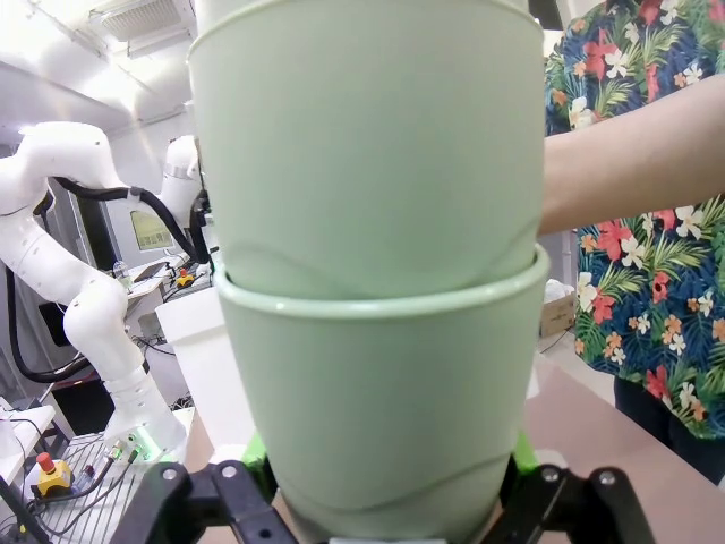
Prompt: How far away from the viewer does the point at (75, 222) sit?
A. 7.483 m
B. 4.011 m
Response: B

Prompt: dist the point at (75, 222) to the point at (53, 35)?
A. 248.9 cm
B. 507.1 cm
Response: A

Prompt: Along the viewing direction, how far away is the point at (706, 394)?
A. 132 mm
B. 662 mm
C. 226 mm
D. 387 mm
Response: D

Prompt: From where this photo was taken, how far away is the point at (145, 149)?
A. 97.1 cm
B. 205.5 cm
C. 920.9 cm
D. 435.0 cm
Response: D

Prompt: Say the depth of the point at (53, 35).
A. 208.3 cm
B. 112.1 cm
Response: A

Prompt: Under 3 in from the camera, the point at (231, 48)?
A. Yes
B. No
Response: A

